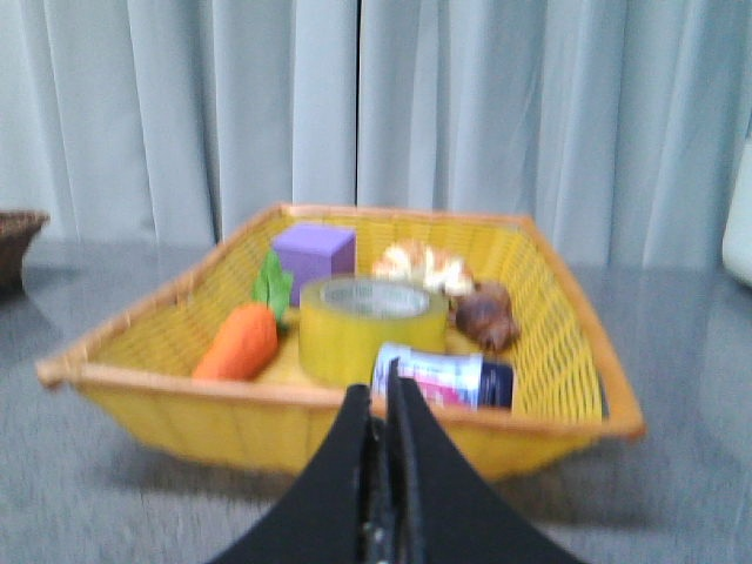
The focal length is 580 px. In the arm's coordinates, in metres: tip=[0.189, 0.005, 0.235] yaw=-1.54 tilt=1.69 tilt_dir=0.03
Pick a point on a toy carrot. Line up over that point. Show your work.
Toy carrot: at (247, 341)
Spot straight below the gripper: below the image
Gap right in the image ≈ -0.094 m
Gap up in the image ≈ 0.273 m
Image right, in the arm's axes = (cos(yaw), sin(yaw)) = (cos(-1.54), sin(-1.54)) = (0.031, -1.000)
Image up, in the arm's axes = (-sin(yaw), cos(yaw)) = (1.000, 0.031)
Move = gap right × image right + gap up × image up = -0.094 × (0.031, -1.000) + 0.273 × (1.000, 0.031) = (0.270, 0.102) m
Target = tip + move = (0.189, 0.005) + (0.270, 0.102) = (0.459, 0.107) m
Length of the move = √(0.270² + 0.102²) = 0.289 m
Lined up before the move (within 0.02 m)? 0.289 ≥ 0.02, so no
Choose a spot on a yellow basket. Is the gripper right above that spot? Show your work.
Yellow basket: at (280, 420)
Spot straight below the gripper: below the image
Gap right in the image ≈ -0.050 m
Gap up in the image ≈ 0.146 m
Image right, in the arm's axes = (cos(yaw), sin(yaw)) = (cos(-1.54), sin(-1.54)) = (0.031, -1.000)
Image up, in the arm's axes = (-sin(yaw), cos(yaw)) = (1.000, 0.031)
Move = gap right × image right + gap up × image up = -0.050 × (0.031, -1.000) + 0.146 × (1.000, 0.031) = (0.144, 0.055) m
Target = tip + move = (0.189, 0.005) + (0.144, 0.055) = (0.333, 0.060) m
Length of the move = √(0.144² + 0.055²) = 0.154 m
Lined up (within 0.02 m)? 0.154 ≥ 0.02, so no
